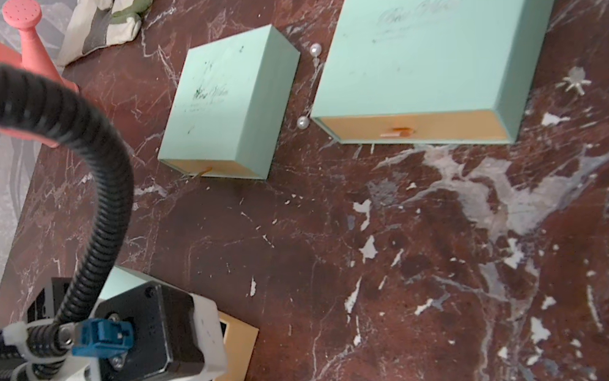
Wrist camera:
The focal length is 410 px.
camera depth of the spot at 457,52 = 21.3 centimeters.
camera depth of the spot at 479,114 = 20.2 centimeters.
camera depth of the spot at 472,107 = 20.0 centimeters.
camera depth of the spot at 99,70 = 53.8 centimeters.
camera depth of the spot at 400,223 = 23.9 centimeters.
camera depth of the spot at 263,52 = 29.2 centimeters.
